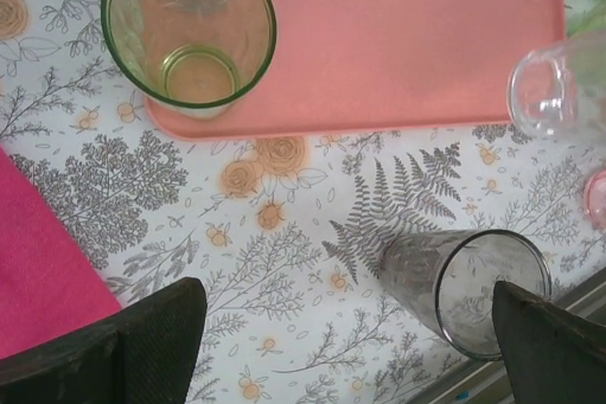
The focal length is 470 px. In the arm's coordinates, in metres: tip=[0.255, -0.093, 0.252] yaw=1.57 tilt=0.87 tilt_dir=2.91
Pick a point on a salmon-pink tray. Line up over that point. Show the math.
Salmon-pink tray: at (401, 34)
Spot straight below the gripper: (272, 244)
Error right in the picture ≈ 0.112 m
Error up in the picture ≈ 0.181 m
Picture right, in the arm's axes = (cos(yaw), sin(yaw)) = (cos(1.57), sin(1.57)) = (0.001, 1.000)
Picture up, in the arm's axes = (-sin(yaw), cos(yaw)) = (-1.000, 0.001)
Move = error right * picture right + error up * picture up = 0.112 * (0.001, 1.000) + 0.181 * (-1.000, 0.001) = (-0.181, 0.112) m
New position = tip + move = (0.255, -0.093) + (-0.181, 0.112) = (0.074, 0.019) m
Distance to move = sqrt((-0.181)^2 + 0.112^2) = 0.213 m
Lined up already (within 0.02 m)? 0.213 >= 0.02, so no
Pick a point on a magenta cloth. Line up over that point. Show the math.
Magenta cloth: at (34, 289)
Spot straight below the gripper: (272, 244)
Error right in the picture ≈ -0.168 m
Error up in the picture ≈ -0.028 m
Picture right, in the arm's axes = (cos(yaw), sin(yaw)) = (cos(1.57), sin(1.57)) = (0.001, 1.000)
Picture up, in the arm's axes = (-sin(yaw), cos(yaw)) = (-1.000, 0.001)
Move = error right * picture right + error up * picture up = -0.168 * (0.001, 1.000) + (-0.028) * (-1.000, 0.001) = (0.028, -0.168) m
New position = tip + move = (0.255, -0.093) + (0.028, -0.168) = (0.283, -0.261) m
Distance to move = sqrt(0.028^2 + (-0.168)^2) = 0.170 m
Lined up already (within 0.02 m)? 0.170 >= 0.02, so no
